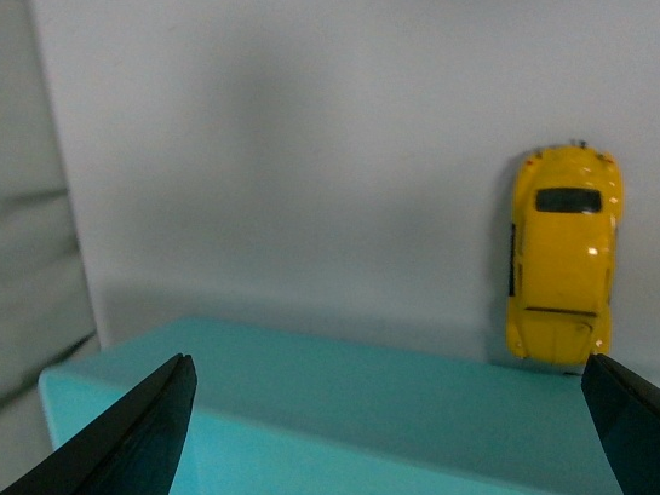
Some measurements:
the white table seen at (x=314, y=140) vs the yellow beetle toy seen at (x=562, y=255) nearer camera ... The yellow beetle toy.
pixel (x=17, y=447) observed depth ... 31 cm.
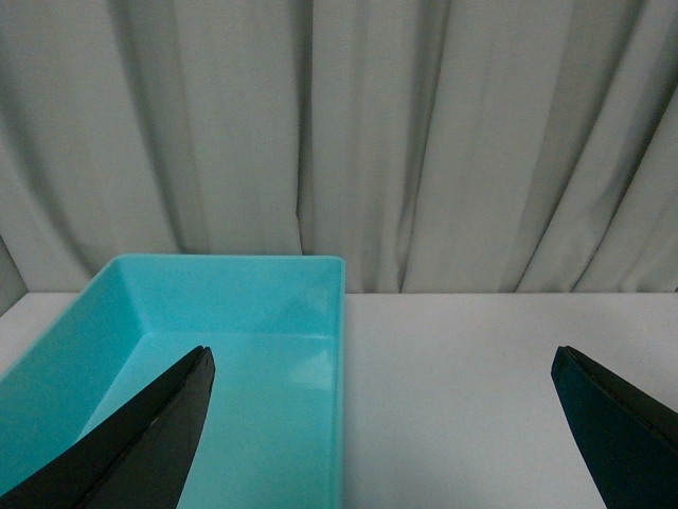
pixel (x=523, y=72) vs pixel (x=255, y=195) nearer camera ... Pixel (x=523, y=72).
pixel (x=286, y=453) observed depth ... 35 cm.
